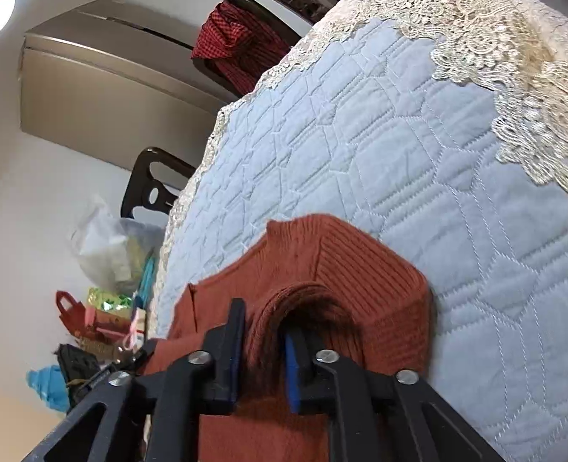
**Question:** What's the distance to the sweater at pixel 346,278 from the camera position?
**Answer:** Depth: 12.9 cm.

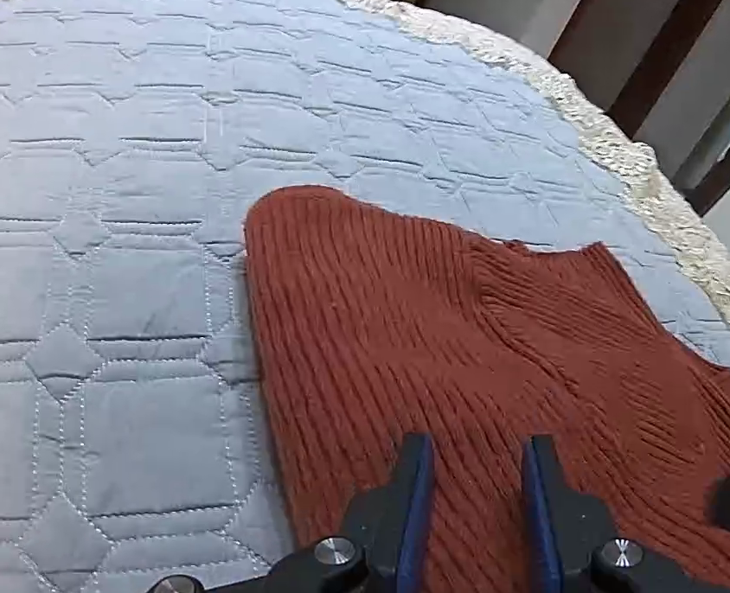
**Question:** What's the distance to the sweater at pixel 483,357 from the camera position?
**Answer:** Depth: 15.8 cm.

